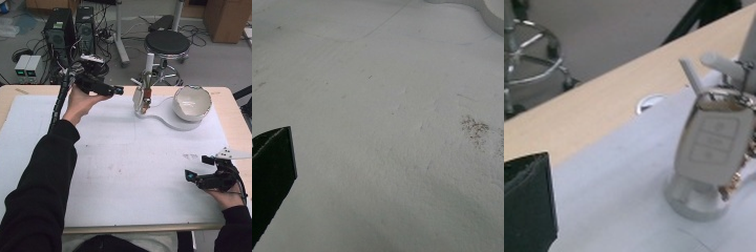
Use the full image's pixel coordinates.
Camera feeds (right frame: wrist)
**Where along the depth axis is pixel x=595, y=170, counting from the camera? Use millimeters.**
303 mm, roughly.

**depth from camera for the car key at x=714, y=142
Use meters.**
Estimated at 0.208 m.

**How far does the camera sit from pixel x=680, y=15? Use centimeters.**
About 173.0 cm from the camera.

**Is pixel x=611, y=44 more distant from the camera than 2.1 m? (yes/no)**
No.

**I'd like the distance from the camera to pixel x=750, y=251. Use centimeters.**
Around 26.1 cm.

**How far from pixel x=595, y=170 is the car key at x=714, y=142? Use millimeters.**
Straight line: 127 mm.

